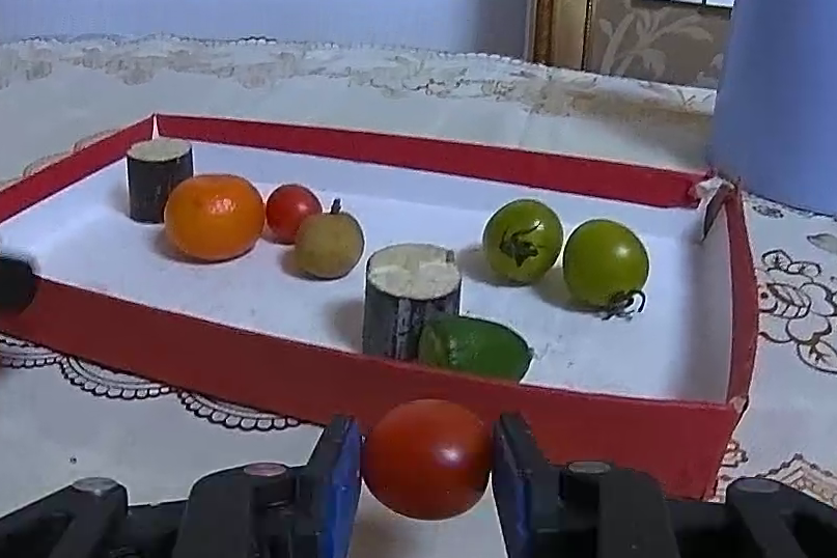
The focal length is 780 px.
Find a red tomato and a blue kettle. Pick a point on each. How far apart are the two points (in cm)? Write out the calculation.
Red tomato: at (427, 458), depth ≈ 13.4 cm
Blue kettle: at (829, 23), depth ≈ 38.7 cm
Offset across the image ≈ 28.3 cm
Depth offset = 38.7 - 13.4 = 25.3 cm
Total distance = sqrt(offset across the image^2 + depth offset^2) = sqrt(28.3^2 + 25.3^2) = 38.0 cm
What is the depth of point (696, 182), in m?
0.358
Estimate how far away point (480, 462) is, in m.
0.137
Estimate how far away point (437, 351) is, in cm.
24.3
